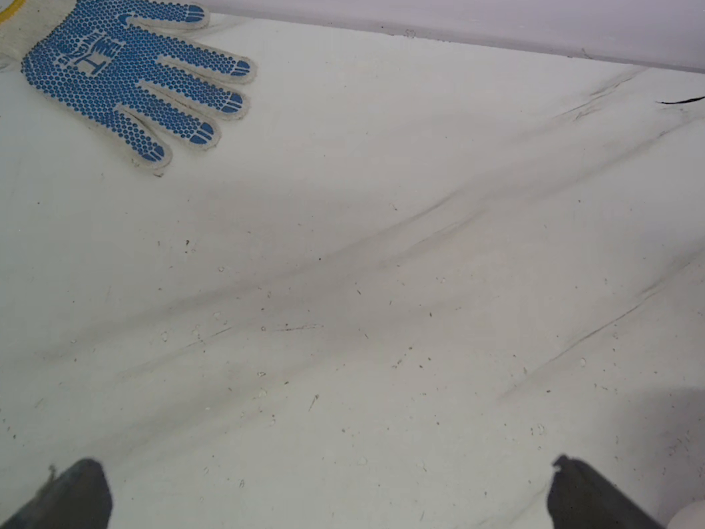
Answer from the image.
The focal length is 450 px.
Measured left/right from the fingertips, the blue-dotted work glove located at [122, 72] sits 6.9 inches left.
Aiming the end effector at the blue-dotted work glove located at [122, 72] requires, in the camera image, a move up.
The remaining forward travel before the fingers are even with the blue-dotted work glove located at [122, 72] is 12.6 inches.
